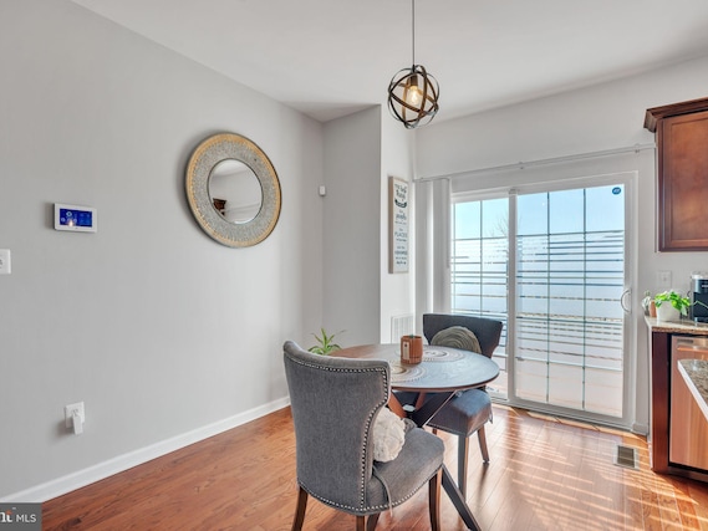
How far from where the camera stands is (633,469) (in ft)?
7.53

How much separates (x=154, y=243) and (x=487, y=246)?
2.67 m

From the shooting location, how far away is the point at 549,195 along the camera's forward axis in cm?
317

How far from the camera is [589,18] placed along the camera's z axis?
2.20 metres

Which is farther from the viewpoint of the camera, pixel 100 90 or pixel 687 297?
pixel 687 297

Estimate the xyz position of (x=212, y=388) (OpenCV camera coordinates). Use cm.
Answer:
(-105, 91, 283)

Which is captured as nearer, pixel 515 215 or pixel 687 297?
pixel 687 297

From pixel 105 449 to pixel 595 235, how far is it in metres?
3.66

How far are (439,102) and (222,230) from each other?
6.94 feet

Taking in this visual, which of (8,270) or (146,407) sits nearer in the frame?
(8,270)

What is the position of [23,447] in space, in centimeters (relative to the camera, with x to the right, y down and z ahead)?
(-168, 92, 195)

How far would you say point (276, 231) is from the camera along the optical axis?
3335 millimetres

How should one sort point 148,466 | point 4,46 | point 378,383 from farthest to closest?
point 148,466, point 4,46, point 378,383

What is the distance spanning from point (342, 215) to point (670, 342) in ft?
8.38

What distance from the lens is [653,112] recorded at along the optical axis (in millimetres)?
2482

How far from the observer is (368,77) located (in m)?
2.92

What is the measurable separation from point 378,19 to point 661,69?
210 centimetres

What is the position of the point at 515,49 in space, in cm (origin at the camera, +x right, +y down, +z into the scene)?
(106, -142, 253)

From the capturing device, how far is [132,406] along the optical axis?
238cm

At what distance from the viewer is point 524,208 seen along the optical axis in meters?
3.28

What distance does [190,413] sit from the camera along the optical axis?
8.86 feet

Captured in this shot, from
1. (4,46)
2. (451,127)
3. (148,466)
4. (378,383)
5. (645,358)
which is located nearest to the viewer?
(378,383)

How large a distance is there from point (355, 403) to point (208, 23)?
7.61ft
